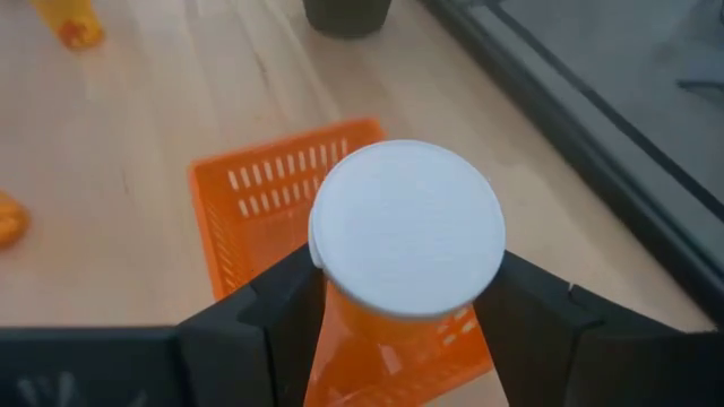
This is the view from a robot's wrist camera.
What gripper opening do I need for the white cap?
Options: 4 in | 2 in | 1 in | 8 in
Answer: 2 in
Taking depth into account, what's the distance between the white cap seen at (408, 226) and the basket seen at (255, 184)?
Options: 25 in | 12 in | 6 in | 50 in
Answer: 6 in
Let me know the depth of the white cap.
Options: 6 in | 3 in | 1 in | 2 in
Answer: 3 in
the depth at the basket?
Options: 5 in | 9 in | 2 in
Answer: 9 in
